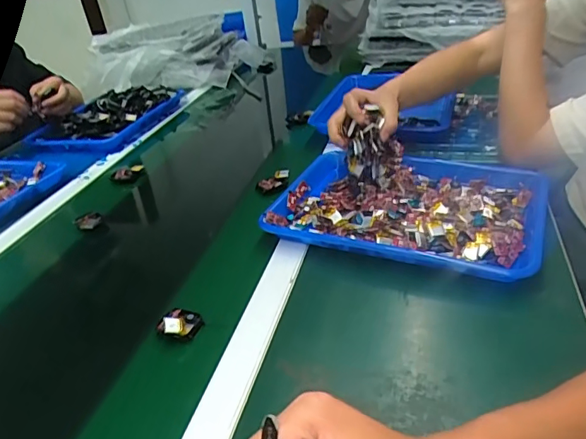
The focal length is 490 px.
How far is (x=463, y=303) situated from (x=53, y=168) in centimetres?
74.7

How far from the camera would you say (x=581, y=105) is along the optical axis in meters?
0.632

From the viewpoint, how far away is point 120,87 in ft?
4.087

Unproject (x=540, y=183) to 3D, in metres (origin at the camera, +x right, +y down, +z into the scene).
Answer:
(0.330, -0.048, 0.656)

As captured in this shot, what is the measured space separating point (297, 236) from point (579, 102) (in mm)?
405

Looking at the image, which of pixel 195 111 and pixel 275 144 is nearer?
pixel 195 111

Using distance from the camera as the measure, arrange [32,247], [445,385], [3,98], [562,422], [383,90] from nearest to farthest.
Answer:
[562,422] < [445,385] < [383,90] < [3,98] < [32,247]

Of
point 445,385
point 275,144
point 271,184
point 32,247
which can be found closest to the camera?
point 445,385

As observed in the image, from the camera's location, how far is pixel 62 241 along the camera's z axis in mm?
1276

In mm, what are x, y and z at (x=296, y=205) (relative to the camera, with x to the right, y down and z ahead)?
(5, -20, 685)

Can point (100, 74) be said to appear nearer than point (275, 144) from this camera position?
Yes

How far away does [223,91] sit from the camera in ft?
4.302

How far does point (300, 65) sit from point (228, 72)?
72.7 centimetres

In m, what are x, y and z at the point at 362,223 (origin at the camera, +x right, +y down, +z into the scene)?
(0.088, 0.005, 0.627)

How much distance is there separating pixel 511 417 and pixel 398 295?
251mm

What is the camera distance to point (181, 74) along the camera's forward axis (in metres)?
1.303

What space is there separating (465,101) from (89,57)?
99.6 cm

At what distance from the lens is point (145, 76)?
1.287m

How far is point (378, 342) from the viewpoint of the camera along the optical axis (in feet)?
1.564

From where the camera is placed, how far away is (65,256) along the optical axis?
4.207 ft

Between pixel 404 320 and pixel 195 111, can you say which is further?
pixel 195 111

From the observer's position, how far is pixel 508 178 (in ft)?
2.226

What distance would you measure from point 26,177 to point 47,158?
0.117 meters
